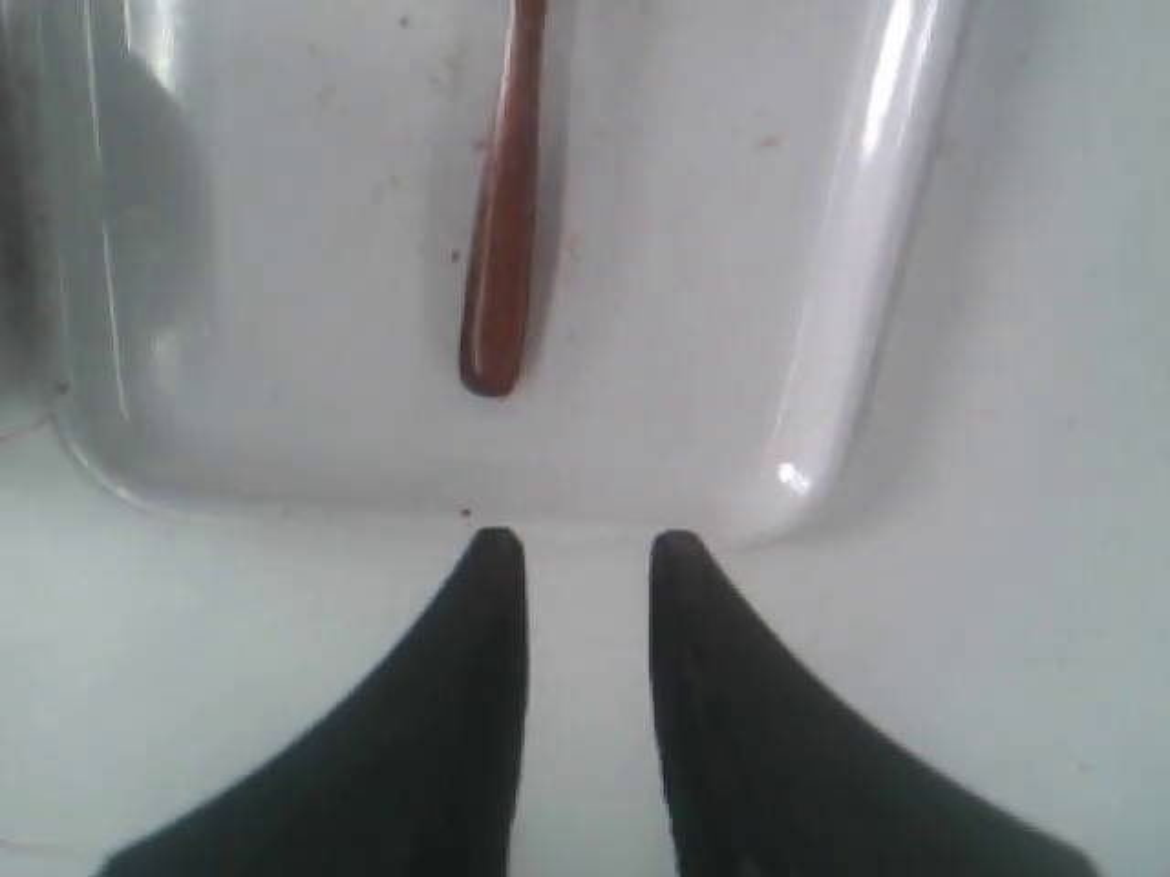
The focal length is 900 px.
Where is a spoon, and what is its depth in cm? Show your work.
Pixel: (507, 240)
Edge pixels: (479, 194), (534, 200)
Span in the image = sqrt((534 - 479)^2 + (200 - 194)^2) = 55 px
Actual span ≈ 1.3 cm
Distance from the camera = focal length * actual span / span in the image = 900 * 1.3 / 55 = 21.3 cm
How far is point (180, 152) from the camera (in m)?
0.21
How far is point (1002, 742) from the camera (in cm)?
27.0
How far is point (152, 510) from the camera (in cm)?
23.7
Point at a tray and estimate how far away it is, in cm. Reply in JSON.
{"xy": [878, 240], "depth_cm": 22.5}
